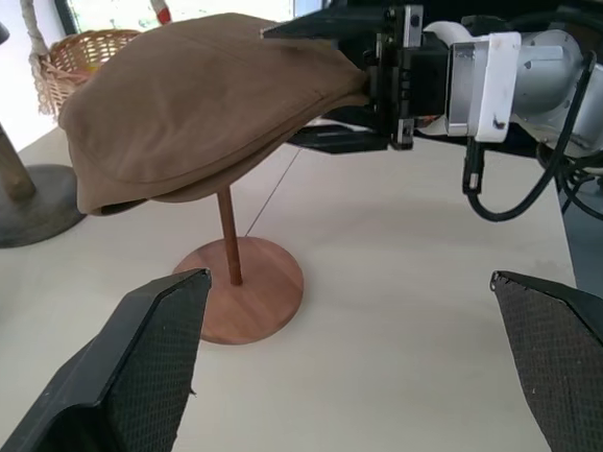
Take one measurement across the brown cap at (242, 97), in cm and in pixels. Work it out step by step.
Actual size ≈ 18.5 cm
Edge pixels: (66, 139), (360, 70)
Size in pixels = √((360 − 66)² + (139 − 70)²) = 302 px
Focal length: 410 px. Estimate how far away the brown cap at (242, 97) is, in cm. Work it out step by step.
Depth = focal length × actual size / size in pixels = 410 × 18.5 / 302 = 25.1 cm
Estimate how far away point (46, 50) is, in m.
0.600
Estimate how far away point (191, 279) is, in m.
0.092
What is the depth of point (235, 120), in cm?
23.8
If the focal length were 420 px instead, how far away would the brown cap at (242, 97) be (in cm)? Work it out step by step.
Depth = focal length × actual size / size in pixels = 420 × 18.5 / 302 = 25.7 cm
